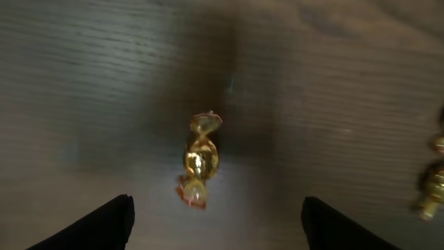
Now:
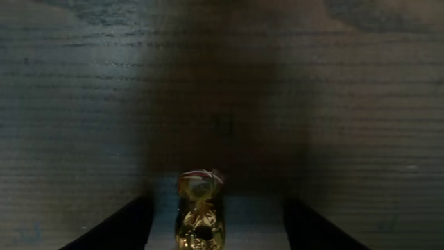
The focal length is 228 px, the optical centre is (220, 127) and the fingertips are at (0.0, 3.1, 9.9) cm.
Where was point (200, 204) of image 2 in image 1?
[203, 136]
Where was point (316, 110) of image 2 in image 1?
[286, 81]
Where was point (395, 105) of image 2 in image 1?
[338, 85]
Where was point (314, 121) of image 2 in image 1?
[284, 89]
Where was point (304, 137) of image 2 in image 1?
[278, 99]
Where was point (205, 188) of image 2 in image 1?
[209, 124]
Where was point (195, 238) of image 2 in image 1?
[199, 156]
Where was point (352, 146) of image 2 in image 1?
[309, 110]
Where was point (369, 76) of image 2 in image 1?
[322, 62]
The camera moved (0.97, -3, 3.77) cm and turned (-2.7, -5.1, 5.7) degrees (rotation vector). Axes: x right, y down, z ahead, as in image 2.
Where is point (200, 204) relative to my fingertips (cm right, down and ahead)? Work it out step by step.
In image 1: (203, 136)
Lens distortion: small
Without the rotation = (203, 136) rotated by (2.7, 5.1, -5.7) degrees = (224, 126)
Shift in y = 126 - 204 = -78 px
Pixels from centre = 126 - 127 = -1 px
Depth = (focal length × move down - pixels from centre × move ahead) / shift = (228 × (-3) - (-1) × 3.77) / (-78) = (-684 - (-3.77)) / (-78) = -680.23 / (-78) = 8.7 cm
Right of the camera = (x - centre x) × depth / focal length = (200 - 220) × 8.7 / 228 = -0.8 cm
Down from the camera = (y - centre y) × depth / focal length = (204 - 127) × 8.7 / 228 = 2.9 cm
From the fingertips = (right, down, depth) - fingertips = (-0.8, 2.9, 8.7) - (0.0, 3.1, 9.9) = (-0.8, -0.2, -1.2) cm
Is that point where the fingertips would close? yes
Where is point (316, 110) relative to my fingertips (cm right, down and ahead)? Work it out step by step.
In image 1: (286, 81)
Lens distortion: small
Without the rotation = (286, 81) rotated by (2.7, 5.1, -5.7) degrees = (304, 60)
Shift in y = 60 - 110 = -50 px
Pixels from centre = 60 - 127 = -67 px
Depth = (focal length × move down - pixels from centre × move ahead) / shift = (228 × (-3) - (-67) × 3.77) / (-50) = (-684 - (-252.59)) / (-50) = -431.41 / (-50) = 8.6 cm
Right of the camera = (x - centre x) × depth / focal length = (316 - 220) × 8.6 / 228 = 3.6 cm
Down from the camera = (y - centre y) × depth / focal length = (110 - 127) × 8.6 / 228 = -0.6 cm
From the fingertips = (right, down, depth) - fingertips = (3.6, -0.6, 8.6) - (0.0, 3.1, 9.9) = (3.6, -3.7, -1.3) cm
Is that point where the fingertips would close? no
